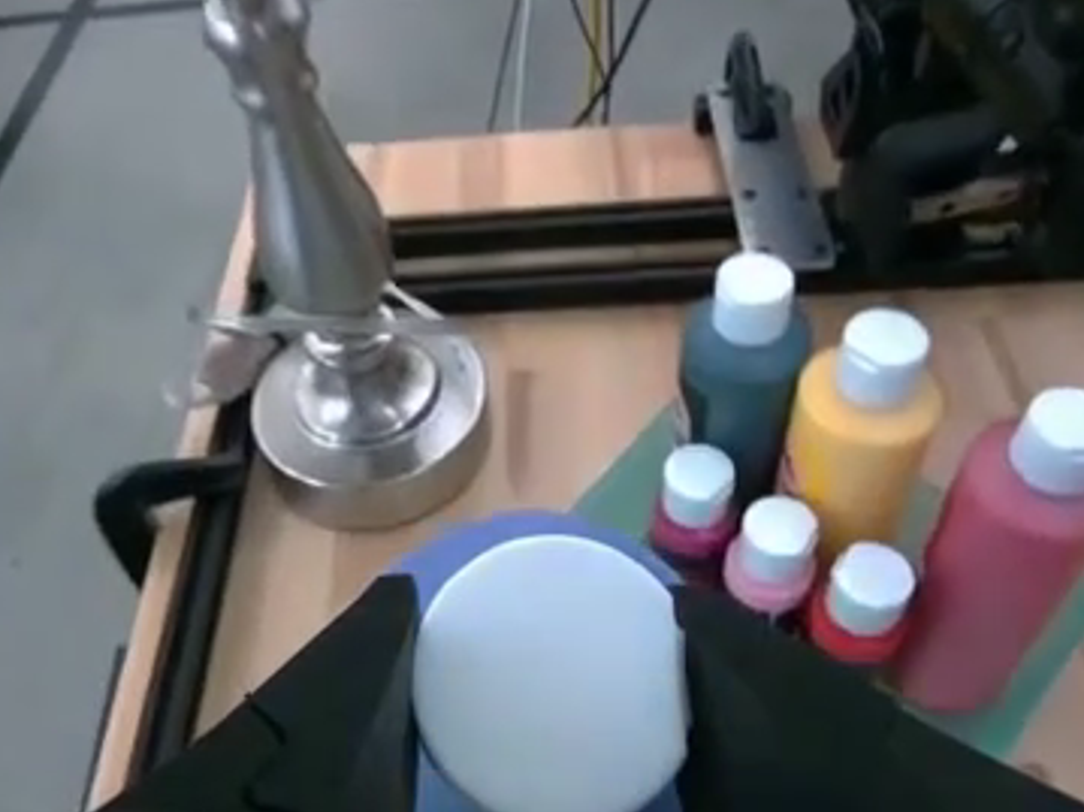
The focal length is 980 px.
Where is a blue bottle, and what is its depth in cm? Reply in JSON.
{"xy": [750, 333], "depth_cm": 35.7}
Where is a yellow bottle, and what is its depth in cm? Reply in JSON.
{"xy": [871, 393], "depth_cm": 33.1}
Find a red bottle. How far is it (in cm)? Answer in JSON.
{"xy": [1037, 499], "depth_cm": 30.6}
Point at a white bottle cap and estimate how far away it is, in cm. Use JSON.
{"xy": [1070, 433], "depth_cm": 29.3}
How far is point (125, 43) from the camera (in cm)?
251.4
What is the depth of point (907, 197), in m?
0.334
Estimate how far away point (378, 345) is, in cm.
47.8
